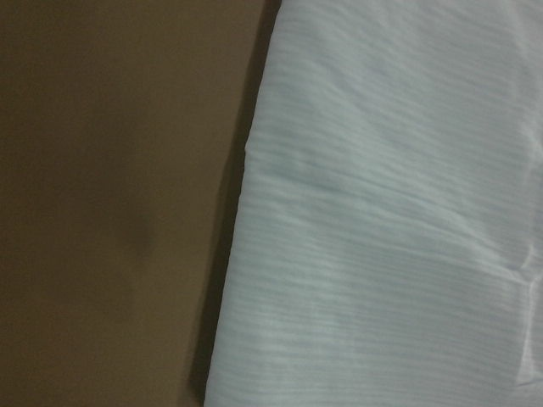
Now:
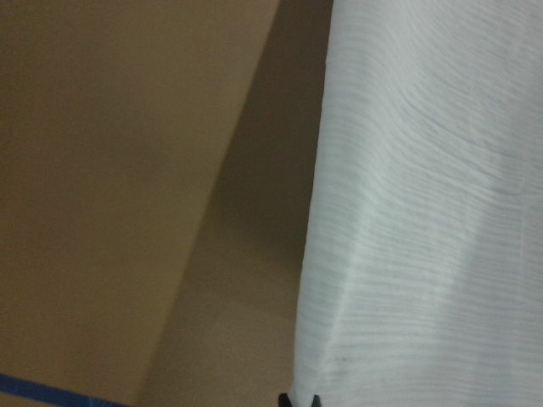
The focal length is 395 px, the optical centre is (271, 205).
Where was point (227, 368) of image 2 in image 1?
out of view
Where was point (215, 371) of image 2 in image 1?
out of view
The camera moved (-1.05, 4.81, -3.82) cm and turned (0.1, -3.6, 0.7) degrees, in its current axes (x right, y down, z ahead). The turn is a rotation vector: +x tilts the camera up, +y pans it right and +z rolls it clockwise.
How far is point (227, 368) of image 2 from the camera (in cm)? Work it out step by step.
In image 1: out of view, so can't triangulate
Depth by eye ≈ 23.1 cm
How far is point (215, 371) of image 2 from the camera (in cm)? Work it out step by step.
In image 1: out of view, so can't triangulate
Depth by eye ≈ 22.9 cm
